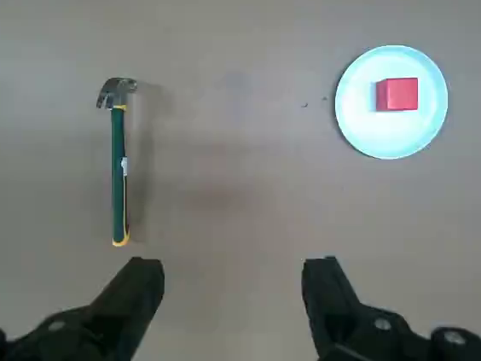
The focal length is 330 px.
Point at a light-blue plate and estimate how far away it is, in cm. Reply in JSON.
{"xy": [396, 134], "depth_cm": 55.5}
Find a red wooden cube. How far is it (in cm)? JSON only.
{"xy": [396, 92], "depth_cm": 50.3}
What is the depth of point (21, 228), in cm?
58.4
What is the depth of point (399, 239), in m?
0.579
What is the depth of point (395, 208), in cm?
57.3
